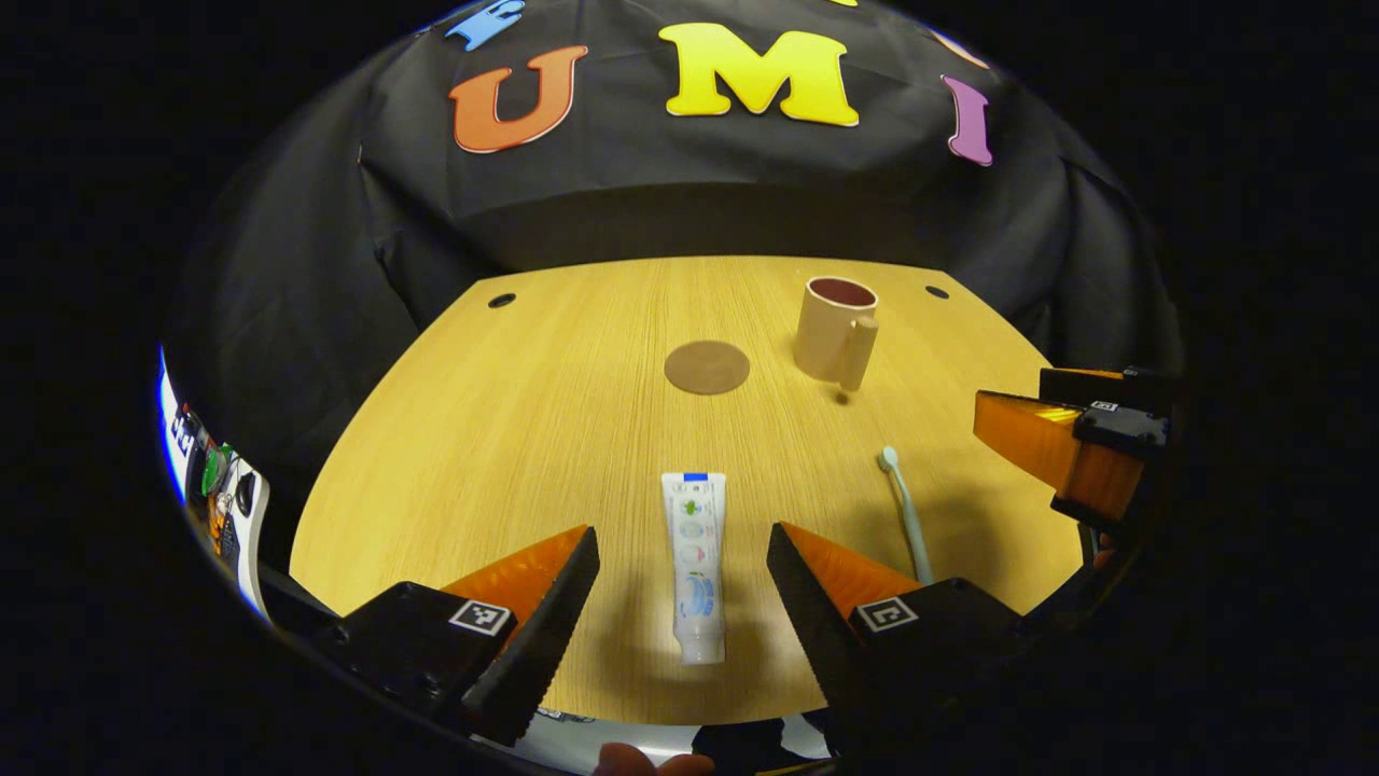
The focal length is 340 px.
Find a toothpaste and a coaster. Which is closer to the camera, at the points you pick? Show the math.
Toothpaste: pixel (695, 565), depth: about 17.4 cm
Coaster: pixel (708, 365), depth: about 33.2 cm
Depths: 17.4 < 33.2
Closer to the camera: toothpaste
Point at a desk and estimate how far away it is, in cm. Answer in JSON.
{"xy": [518, 410], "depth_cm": 29.6}
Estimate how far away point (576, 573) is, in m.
0.107
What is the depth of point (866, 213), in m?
0.513
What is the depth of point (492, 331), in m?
0.407
